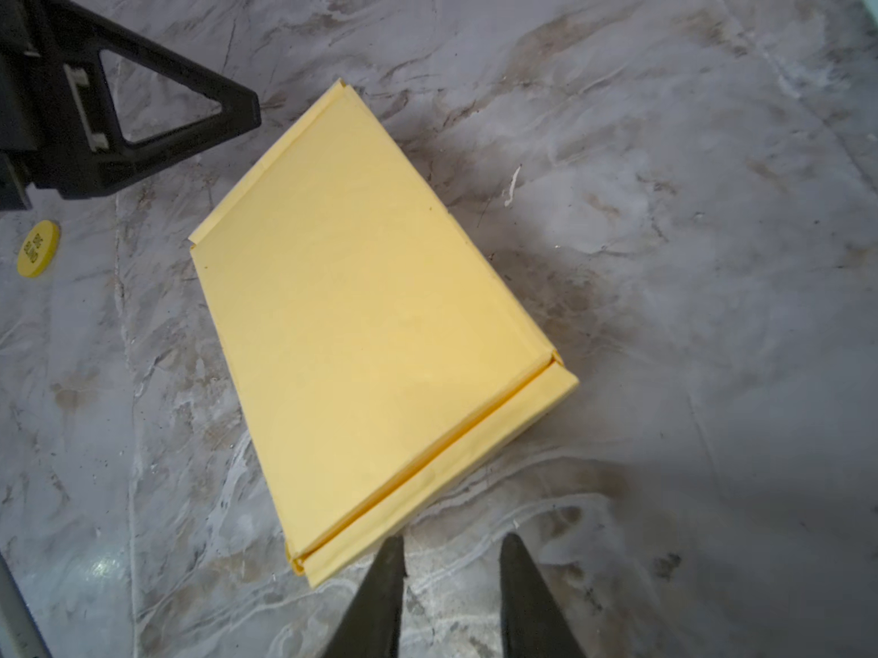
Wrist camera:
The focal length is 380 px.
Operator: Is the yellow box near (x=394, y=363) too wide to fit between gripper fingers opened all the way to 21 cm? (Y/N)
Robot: N
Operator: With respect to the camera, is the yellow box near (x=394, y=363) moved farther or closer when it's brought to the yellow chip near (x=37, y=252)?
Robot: farther
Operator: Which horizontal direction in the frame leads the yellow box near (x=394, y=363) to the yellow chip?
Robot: left
